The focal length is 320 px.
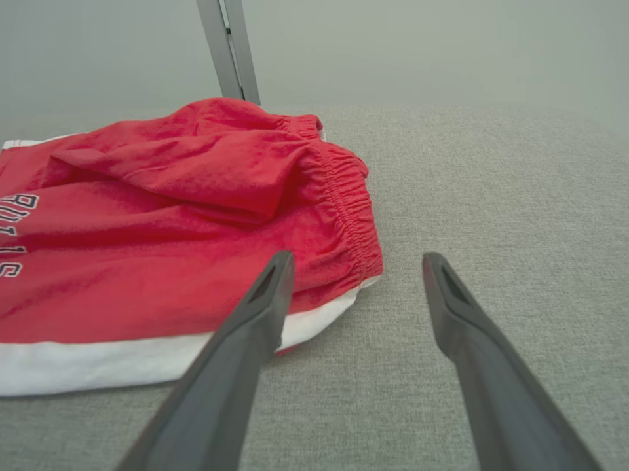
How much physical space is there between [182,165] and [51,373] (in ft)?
0.380

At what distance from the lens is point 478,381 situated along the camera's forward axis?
0.065 meters

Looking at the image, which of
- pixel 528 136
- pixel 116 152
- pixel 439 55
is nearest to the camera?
pixel 116 152

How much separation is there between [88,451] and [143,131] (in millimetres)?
205

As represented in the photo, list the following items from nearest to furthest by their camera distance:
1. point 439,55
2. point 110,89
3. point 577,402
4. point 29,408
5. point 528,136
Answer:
point 577,402, point 29,408, point 528,136, point 439,55, point 110,89

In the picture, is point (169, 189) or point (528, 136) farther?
point (528, 136)

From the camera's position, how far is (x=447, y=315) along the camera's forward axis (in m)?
0.079

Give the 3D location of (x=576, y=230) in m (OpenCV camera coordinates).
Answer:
(0.173, -0.003, 0.196)

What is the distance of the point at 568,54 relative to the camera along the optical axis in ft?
1.857

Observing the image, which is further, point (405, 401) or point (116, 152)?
point (116, 152)

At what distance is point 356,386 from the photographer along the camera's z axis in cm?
14.3

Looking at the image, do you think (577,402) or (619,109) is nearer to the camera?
(577,402)

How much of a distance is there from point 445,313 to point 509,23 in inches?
27.45

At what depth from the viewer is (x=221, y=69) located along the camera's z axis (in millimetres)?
654

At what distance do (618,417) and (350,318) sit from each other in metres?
0.123

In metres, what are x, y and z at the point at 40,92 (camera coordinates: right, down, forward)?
(-0.571, -0.299, 0.707)

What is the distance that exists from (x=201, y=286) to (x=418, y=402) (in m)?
0.112

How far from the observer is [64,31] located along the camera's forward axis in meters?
0.626

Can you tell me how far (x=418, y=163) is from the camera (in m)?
0.263

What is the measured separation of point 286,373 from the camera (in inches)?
5.90

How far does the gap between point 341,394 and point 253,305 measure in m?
0.082

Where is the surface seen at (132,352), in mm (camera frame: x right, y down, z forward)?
(-83, 54, 156)

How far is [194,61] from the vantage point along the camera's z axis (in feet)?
2.122
